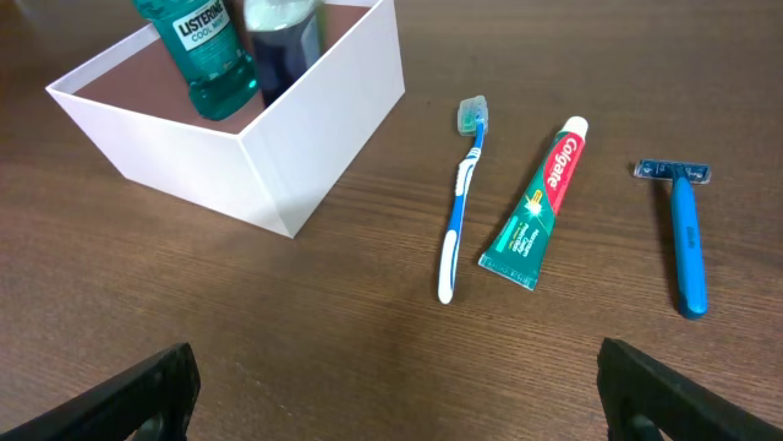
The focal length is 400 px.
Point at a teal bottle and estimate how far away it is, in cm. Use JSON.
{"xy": [191, 22], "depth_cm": 32.8}
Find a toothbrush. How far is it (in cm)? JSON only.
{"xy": [474, 112], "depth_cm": 32.6}
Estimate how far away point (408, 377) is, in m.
0.210
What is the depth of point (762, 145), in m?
0.277
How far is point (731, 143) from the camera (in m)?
0.282
